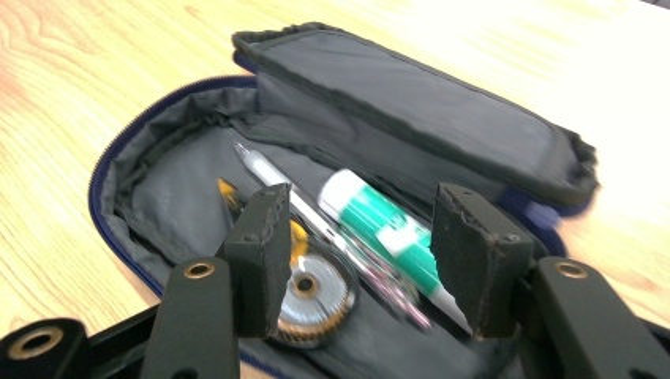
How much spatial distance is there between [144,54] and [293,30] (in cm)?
13.1

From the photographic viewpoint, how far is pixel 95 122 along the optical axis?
244 mm

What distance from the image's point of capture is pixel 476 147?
0.504 feet

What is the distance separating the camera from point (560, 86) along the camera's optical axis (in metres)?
0.242

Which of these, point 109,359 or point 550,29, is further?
point 550,29

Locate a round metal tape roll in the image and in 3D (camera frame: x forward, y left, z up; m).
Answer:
[312, 302], at (0.160, 0.010, -0.052)

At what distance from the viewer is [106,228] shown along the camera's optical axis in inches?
6.07

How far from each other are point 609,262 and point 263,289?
0.190 metres

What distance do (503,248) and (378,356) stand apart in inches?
4.09

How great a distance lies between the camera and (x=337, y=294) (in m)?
0.162

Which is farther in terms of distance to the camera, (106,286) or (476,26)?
(476,26)

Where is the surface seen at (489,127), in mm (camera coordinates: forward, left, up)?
(178, -81, 33)

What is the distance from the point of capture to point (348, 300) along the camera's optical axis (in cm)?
16.2

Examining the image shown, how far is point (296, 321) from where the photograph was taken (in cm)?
15.4

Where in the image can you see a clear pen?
(316, 215)

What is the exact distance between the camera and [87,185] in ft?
0.711

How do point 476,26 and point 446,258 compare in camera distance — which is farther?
point 476,26

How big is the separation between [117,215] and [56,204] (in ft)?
0.255

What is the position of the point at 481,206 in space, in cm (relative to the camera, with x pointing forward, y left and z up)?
(8.8, -3.8, -0.4)
